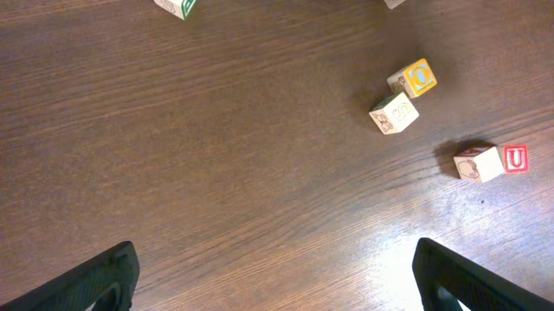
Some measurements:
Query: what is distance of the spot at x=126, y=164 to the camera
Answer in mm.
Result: about 261 mm
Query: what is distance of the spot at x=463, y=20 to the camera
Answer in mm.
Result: about 335 mm
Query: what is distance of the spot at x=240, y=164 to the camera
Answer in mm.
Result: about 281 mm
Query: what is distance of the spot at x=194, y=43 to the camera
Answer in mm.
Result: about 275 mm
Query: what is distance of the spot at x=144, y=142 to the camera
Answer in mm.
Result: about 264 mm
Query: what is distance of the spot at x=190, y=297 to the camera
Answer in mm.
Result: about 269 mm
